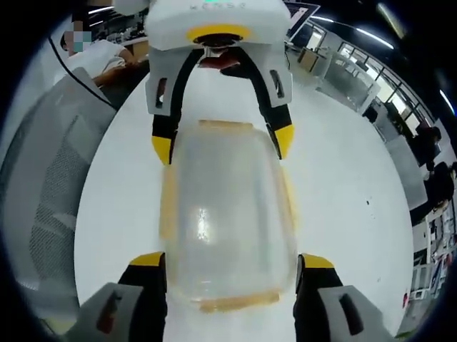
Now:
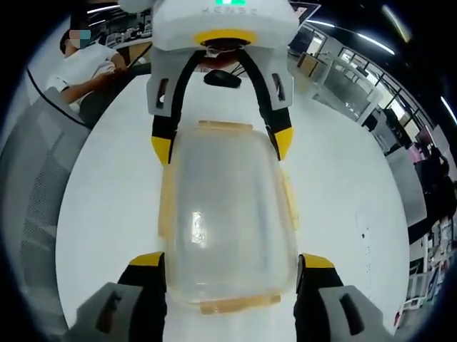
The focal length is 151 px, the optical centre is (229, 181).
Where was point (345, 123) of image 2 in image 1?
[347, 115]
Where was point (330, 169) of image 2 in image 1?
[335, 147]
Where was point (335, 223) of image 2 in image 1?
[342, 190]
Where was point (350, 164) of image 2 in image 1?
[351, 145]
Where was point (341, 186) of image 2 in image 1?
[345, 162]
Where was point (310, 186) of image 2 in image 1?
[320, 158]
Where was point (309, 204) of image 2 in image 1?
[320, 172]
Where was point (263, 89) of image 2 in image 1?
on the gripper
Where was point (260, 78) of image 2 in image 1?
on the gripper
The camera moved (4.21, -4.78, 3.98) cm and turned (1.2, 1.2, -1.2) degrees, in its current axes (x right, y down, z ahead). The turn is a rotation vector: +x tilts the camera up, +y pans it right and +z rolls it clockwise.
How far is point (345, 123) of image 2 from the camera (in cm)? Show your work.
In image 1: (347, 115)
Lens distortion: too large to triangulate
Depth by eye ≈ 44.8 cm
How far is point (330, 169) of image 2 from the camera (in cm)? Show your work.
In image 1: (335, 147)
Lens distortion: too large to triangulate
Depth by eye ≈ 27.9 cm
